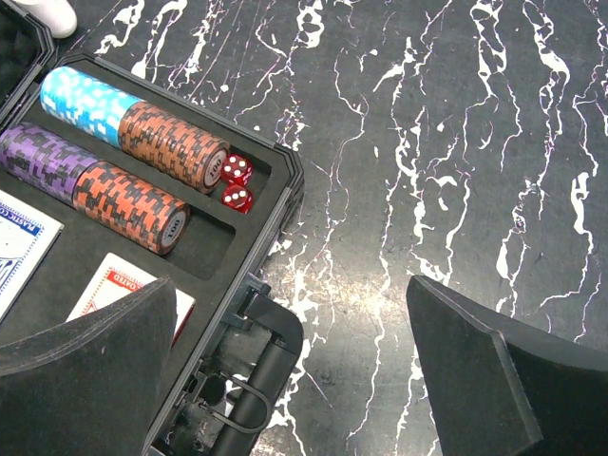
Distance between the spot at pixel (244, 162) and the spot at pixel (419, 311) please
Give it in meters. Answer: My estimate is 0.193 m.
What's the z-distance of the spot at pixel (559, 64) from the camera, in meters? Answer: Estimated at 0.364 m.
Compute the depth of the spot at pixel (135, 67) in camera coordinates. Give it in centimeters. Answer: 36.7 cm, roughly.
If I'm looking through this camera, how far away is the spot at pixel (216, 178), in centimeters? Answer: I'd estimate 29.7 cm.
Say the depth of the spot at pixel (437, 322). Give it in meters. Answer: Roughly 0.118 m.
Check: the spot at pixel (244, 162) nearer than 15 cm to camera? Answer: no
